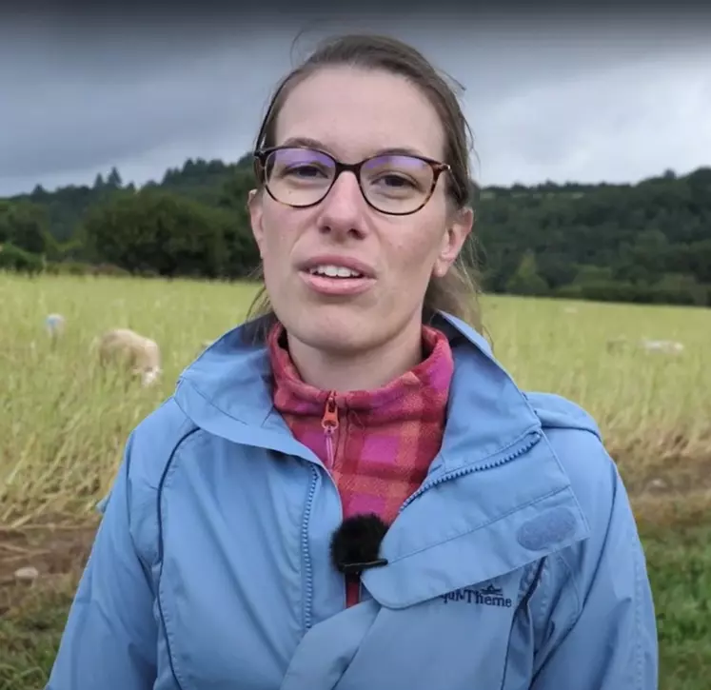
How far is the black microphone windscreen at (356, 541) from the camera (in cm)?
74.8
